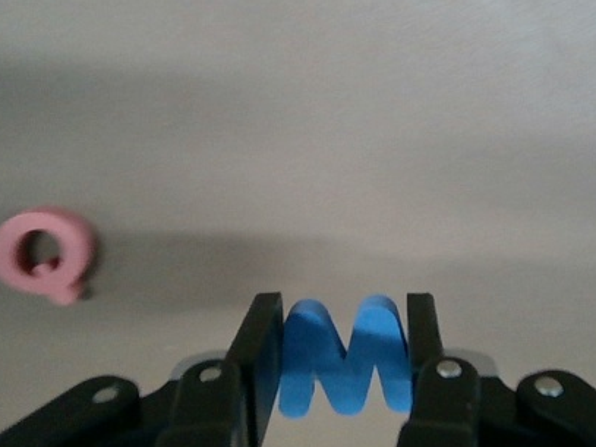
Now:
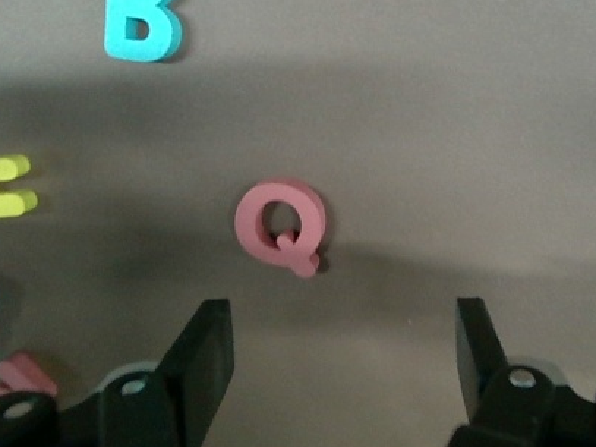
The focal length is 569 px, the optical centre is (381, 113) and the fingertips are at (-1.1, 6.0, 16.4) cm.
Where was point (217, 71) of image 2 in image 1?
out of view
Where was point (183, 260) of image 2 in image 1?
out of view
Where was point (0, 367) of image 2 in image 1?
out of view
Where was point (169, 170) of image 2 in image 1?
out of view
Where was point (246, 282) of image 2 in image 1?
out of view
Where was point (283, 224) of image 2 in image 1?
[47, 253]
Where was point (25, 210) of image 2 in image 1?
out of view
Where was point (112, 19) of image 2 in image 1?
out of view
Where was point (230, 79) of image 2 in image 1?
[1, 106]
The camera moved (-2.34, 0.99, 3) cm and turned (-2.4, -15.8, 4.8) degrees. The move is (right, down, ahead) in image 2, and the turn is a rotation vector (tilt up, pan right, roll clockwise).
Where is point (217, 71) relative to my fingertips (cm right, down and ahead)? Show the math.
Same point in image 1: out of view, so can't triangulate
Depth by eye ≈ 20.6 cm
Right of the camera = (x - centre x) × depth / focal length = (217 - 381) × 20.6 / 569 = -5.9 cm
Down from the camera = (y - centre y) × depth / focal length = (71 - 113) × 20.6 / 569 = -1.5 cm
From the fingertips = (right, down, depth) - fingertips = (-5.9, -1.5, 20.6) - (-1.1, 6.0, 16.4) = (-4.8, -7.5, 4.2) cm
Between the fingers? no
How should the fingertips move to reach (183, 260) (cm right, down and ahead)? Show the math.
Same point in image 1: out of view, so can't triangulate
Depth by eye ≈ 22.0 cm
Right of the camera = (x - centre x) × depth / focal length = (183 - 381) × 22.0 / 569 = -7.7 cm
Down from the camera = (y - centre y) × depth / focal length = (260 - 113) × 22.0 / 569 = 5.7 cm
From the fingertips = (right, down, depth) - fingertips = (-7.7, 5.7, 22.0) - (-1.1, 6.0, 16.4) = (-6.6, -0.3, 5.6) cm
Between the fingers? no
